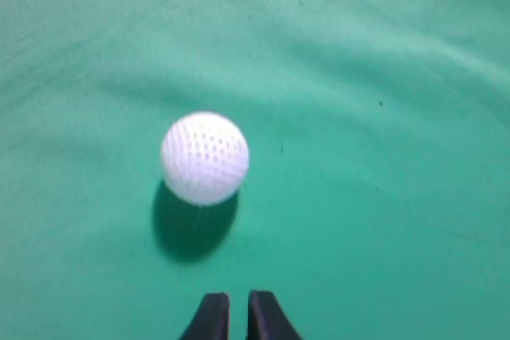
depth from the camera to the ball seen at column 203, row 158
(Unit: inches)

It's roughly 7.6 in from the lens.

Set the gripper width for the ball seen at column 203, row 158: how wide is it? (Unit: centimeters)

Maybe 3.8 cm.

